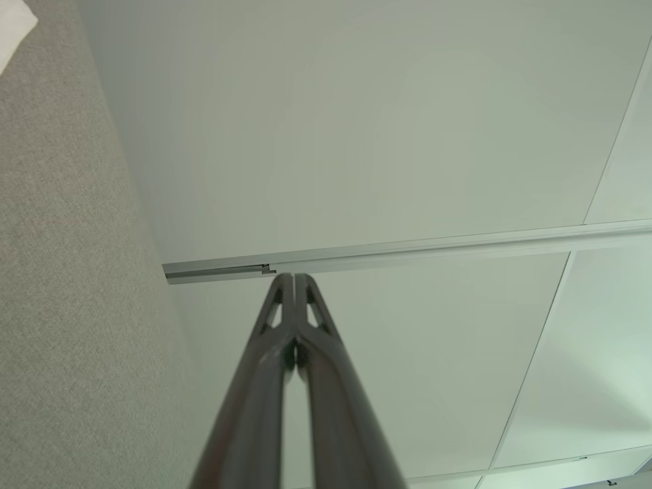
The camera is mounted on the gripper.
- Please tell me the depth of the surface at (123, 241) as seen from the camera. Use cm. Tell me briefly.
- The z-distance from the camera to the surface at (123, 241) is 31.4 cm.
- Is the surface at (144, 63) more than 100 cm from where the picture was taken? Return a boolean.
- False
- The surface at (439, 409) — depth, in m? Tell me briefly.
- The surface at (439, 409) sits 1.026 m from the camera.
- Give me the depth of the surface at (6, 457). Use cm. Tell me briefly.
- The surface at (6, 457) lies at roughly 14.5 cm from the camera.
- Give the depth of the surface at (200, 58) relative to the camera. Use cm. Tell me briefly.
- The estimated depth of the surface at (200, 58) from the camera is 55.2 cm.
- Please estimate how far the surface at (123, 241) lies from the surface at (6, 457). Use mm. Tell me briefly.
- The 3D distance between the surface at (123, 241) and the surface at (6, 457) comes to 207 mm.
